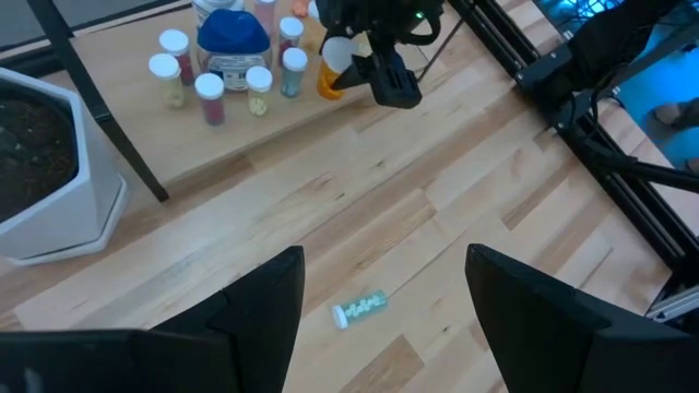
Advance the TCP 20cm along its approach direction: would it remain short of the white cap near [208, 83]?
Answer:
yes
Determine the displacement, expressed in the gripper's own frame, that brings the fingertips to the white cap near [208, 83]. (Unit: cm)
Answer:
You'd move 15.4cm to the left, 4.5cm up and 26.8cm forward.
